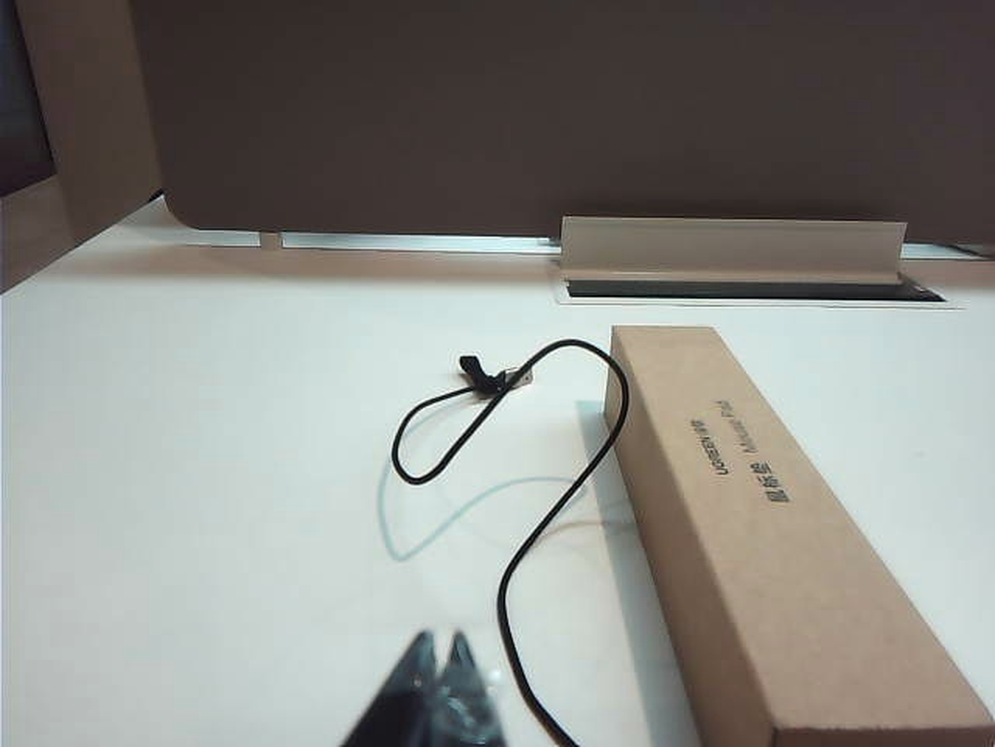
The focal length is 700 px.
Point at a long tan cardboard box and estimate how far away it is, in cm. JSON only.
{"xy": [802, 646], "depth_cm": 22.4}
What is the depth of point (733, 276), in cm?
76.2
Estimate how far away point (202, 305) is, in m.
0.641
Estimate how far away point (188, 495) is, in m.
0.392
